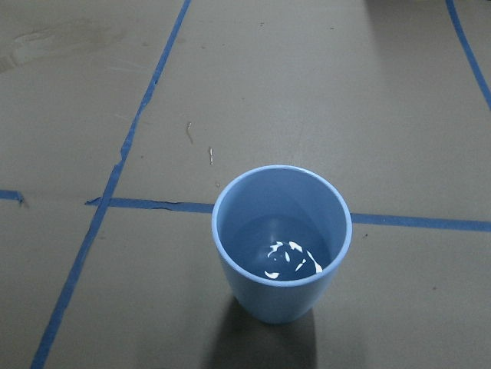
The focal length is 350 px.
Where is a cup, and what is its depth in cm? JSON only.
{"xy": [299, 207], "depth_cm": 24.4}
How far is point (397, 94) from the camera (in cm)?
41.8
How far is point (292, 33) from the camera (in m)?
0.50
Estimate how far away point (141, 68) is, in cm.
46.4
